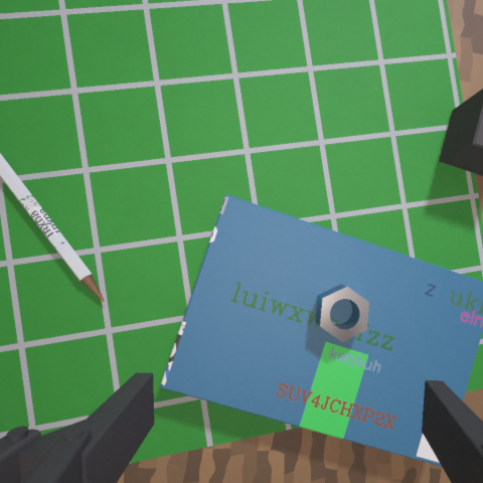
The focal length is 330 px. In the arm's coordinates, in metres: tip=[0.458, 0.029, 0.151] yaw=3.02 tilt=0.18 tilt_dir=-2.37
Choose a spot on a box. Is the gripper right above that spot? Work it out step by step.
Box: at (300, 365)
Where the gripper would land: (276, 355)
Gap right in the image ≈ 0.014 m
Gap up in the image ≈ -0.005 m
Image right, in the arm's axes = (cos(yaw), sin(yaw)) = (cos(3.02), sin(3.02)) = (-0.993, 0.121)
Image up, in the arm's axes = (-sin(yaw), cos(yaw)) = (-0.121, -0.993)
Move = gap right · image right + gap up · image up = 0.014 · (-0.993, 0.121) + (-0.005) · (-0.121, -0.993) = (-0.013, 0.007) m
Target = tip + move = (0.458, 0.029) + (-0.013, 0.007) = (0.445, 0.036) m
Length of the move = √((-0.013)² + 0.007²) = 0.015 m
Lined up (within 0.02 m)? 0.015 < 0.02, so yes
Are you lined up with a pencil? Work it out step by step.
Pencil: at (31, 205)
Where the gripper would land: (276, 355)
Gap right in the image ≈ -0.140 m
Gap up in the image ≈ 0.081 m
Image right, in the arm's axes = (cos(yaw), sin(yaw)) = (cos(3.02), sin(3.02)) = (-0.993, 0.121)
Image up, in the arm's axes = (-sin(yaw), cos(yaw)) = (-0.121, -0.993)
Move = gap right · image right + gap up · image up = -0.140 · (-0.993, 0.121) + 0.081 · (-0.121, -0.993) = (0.129, -0.097) m
Target = tip + move = (0.458, 0.029) + (0.129, -0.097) = (0.587, -0.068) m
Length of the move = √(0.129² + (-0.097)²) = 0.161 m
Lined up (within 0.02 m)? 0.161 ≥ 0.02, so no
